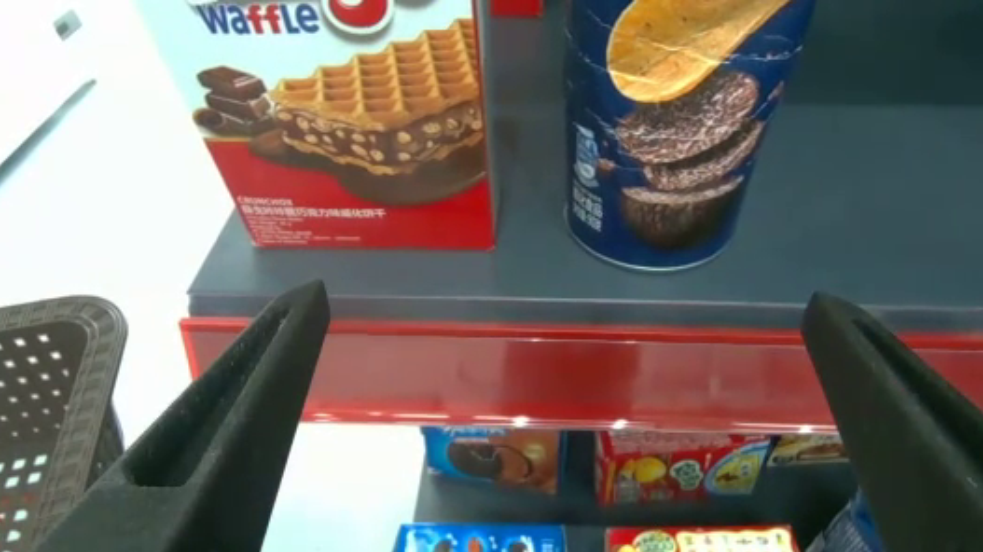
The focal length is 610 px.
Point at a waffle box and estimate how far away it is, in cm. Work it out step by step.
Location: (332, 84)
Edge pixels: (191, 124), (484, 124)
Span in the image = 484 - 191 = 293 px
Physical span ≈ 9.7 cm
Distance = focal length * physical span / span in the image = 610 * 9.7 / 293 = 20.2 cm
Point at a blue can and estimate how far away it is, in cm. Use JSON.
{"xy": [679, 64], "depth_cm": 17.2}
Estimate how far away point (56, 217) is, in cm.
130.7
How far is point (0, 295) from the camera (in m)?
1.16
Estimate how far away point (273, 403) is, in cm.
10.1
